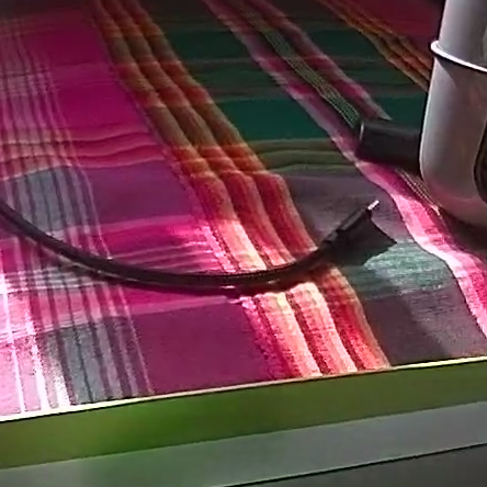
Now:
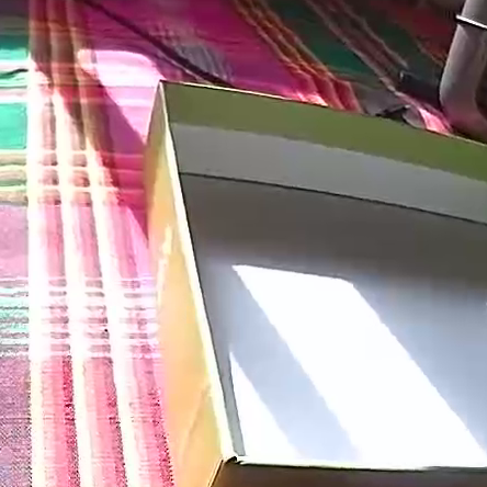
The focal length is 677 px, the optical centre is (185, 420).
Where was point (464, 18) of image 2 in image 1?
[444, 50]
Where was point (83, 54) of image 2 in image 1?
out of view
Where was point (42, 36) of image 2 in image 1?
out of view
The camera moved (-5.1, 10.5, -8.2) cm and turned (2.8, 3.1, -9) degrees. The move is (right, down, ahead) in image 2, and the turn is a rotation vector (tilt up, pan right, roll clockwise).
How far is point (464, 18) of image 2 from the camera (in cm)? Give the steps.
Same point in image 1: (444, 50)
Lens distortion: too large to triangulate
Depth by eye ~ 26.6 cm
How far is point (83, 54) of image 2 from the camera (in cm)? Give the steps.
Same point in image 1: out of view, so can't triangulate
Depth by eye ~ 27.2 cm
